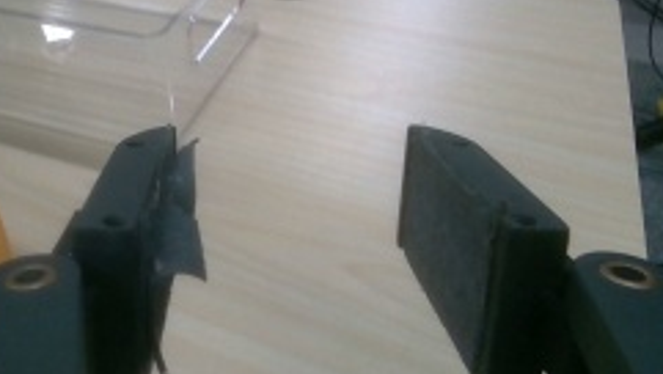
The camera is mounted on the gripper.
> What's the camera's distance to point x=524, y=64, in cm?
41.8 centimetres.
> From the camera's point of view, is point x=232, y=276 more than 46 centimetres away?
No.
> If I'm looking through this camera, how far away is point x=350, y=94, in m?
0.384 metres.
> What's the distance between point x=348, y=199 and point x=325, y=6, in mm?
207 millimetres.
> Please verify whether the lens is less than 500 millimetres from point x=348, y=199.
Yes.
